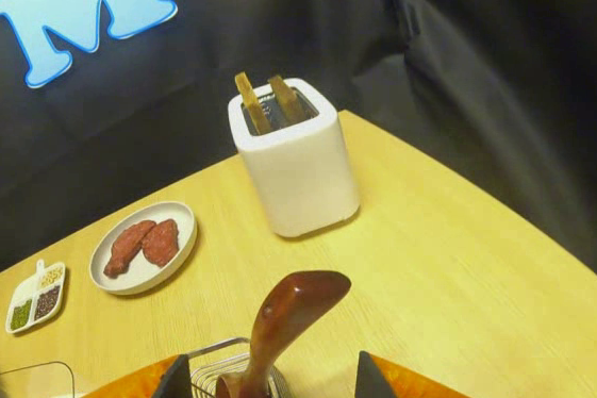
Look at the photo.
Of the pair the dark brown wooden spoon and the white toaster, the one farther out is the white toaster.
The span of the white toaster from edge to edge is 11 cm.
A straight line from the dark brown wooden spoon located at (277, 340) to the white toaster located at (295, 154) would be 24 cm long.
